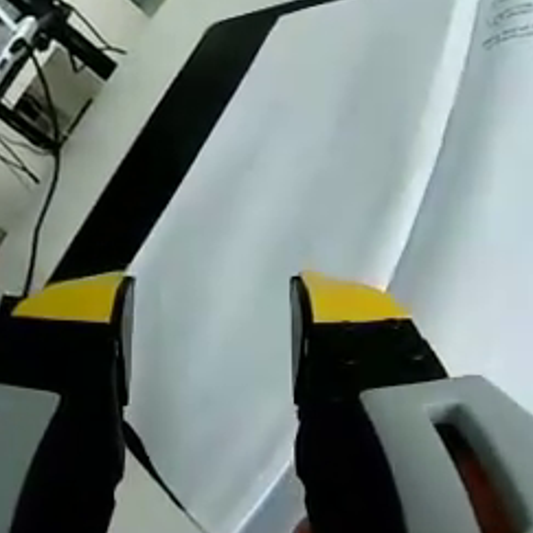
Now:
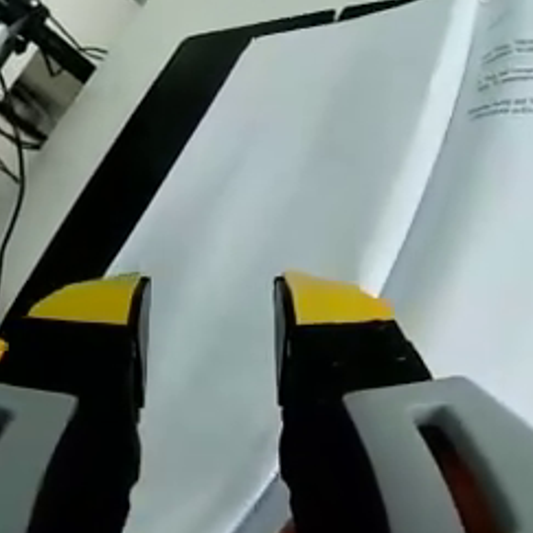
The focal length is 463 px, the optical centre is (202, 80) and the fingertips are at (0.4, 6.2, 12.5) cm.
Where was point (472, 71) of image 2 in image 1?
[482, 20]
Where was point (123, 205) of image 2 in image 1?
[147, 198]
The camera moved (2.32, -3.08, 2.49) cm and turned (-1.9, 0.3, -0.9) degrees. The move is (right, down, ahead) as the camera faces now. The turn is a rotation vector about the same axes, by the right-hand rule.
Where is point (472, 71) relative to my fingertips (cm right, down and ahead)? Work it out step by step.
Same point in image 1: (482, 20)
Lens distortion: too large to triangulate
Depth by eye ≈ 16.5 cm
Right of the camera ≈ 10.9 cm
Down from the camera ≈ -0.4 cm
Offset = (right, down, depth) - fingertips = (10.9, -0.4, 16.5) - (0.4, 6.2, 12.5) = (10.5, -6.6, 4.0) cm
If I closed now, would that point be between the fingertips? no
